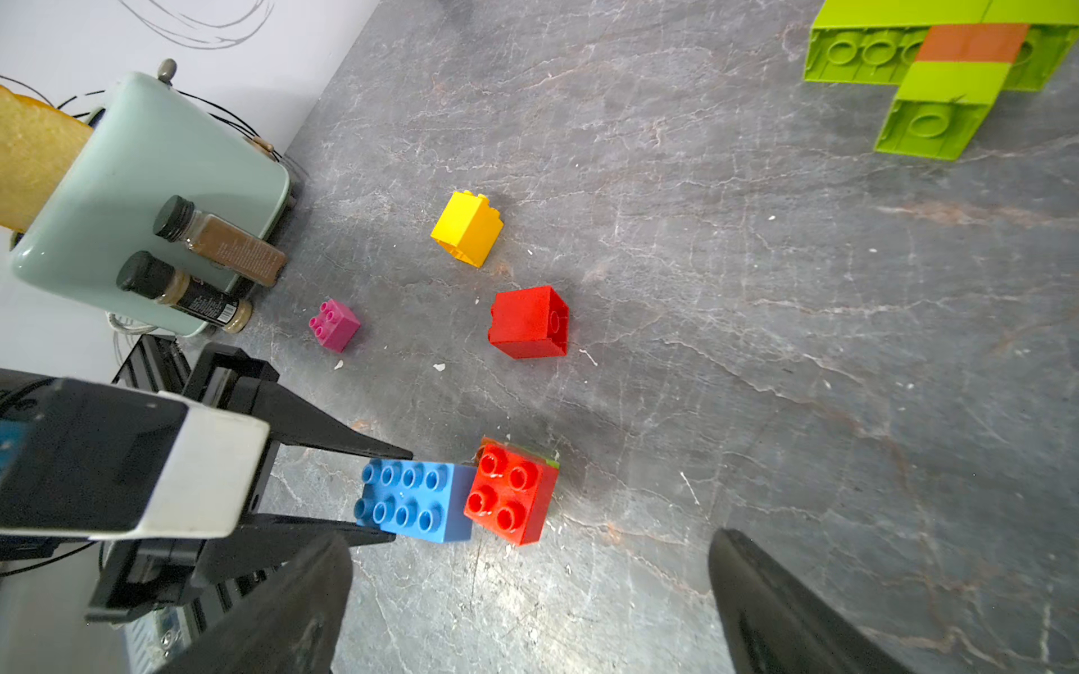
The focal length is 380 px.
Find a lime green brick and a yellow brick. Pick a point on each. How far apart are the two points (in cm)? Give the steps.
Lime green brick: pixel (946, 96), depth ≈ 16.0 cm
Yellow brick: pixel (466, 230), depth ≈ 27.5 cm
Difference across the image ≈ 22.4 cm
Depth difference = 27.5 - 16.0 = 11.5 cm
Total distance = √(difference across the image² + depth difference²) = √(22.4² + 11.5²) = 25.2 cm
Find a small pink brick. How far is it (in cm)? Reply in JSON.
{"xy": [335, 324], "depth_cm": 33.0}
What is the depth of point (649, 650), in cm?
17.2
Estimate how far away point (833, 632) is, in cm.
6.2
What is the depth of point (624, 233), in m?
0.248
